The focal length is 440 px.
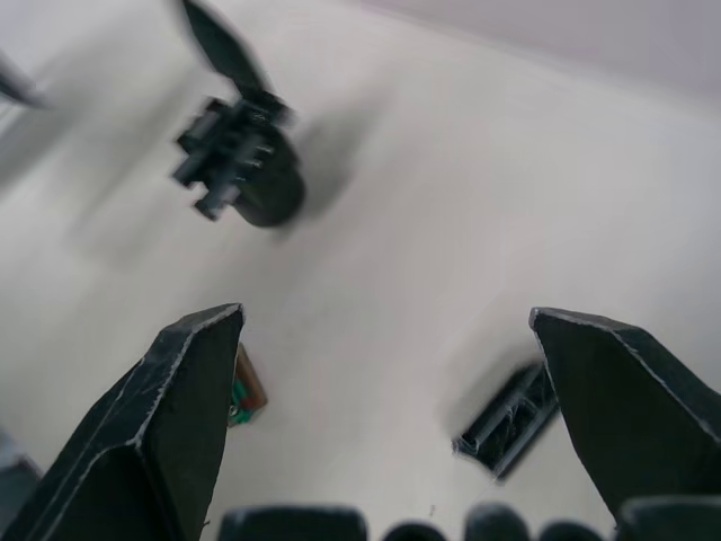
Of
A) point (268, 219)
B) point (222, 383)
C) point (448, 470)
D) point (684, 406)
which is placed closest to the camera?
point (684, 406)

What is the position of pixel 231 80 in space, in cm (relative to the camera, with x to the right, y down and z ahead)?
(-6.6, -9.4, 21.9)

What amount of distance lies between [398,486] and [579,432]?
5.70 inches

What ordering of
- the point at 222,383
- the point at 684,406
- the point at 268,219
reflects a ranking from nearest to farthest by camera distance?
the point at 684,406, the point at 222,383, the point at 268,219

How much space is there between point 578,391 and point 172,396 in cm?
7.4

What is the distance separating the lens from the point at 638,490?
0.229 feet

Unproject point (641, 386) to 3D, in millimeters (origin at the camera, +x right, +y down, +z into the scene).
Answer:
(44, 19, 69)

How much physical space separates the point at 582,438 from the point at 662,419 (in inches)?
0.88

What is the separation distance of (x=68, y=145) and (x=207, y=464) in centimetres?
37.4

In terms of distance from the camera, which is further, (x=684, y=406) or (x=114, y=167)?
(x=114, y=167)

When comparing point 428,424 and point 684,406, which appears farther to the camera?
point 428,424

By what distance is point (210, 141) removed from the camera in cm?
22.4

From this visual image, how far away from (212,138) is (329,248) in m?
0.090

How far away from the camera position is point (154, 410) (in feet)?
0.200

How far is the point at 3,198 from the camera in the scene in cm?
34.6

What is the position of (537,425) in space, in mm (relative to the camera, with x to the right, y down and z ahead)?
(76, 68, 191)

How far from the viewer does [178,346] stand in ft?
0.237

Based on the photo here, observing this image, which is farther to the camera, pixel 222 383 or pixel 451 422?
pixel 451 422

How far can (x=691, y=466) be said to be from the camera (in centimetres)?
6.1

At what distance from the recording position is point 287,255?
0.271m

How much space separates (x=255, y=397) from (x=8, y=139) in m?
0.334

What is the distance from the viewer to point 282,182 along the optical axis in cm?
25.4

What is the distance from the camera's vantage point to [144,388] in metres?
0.065
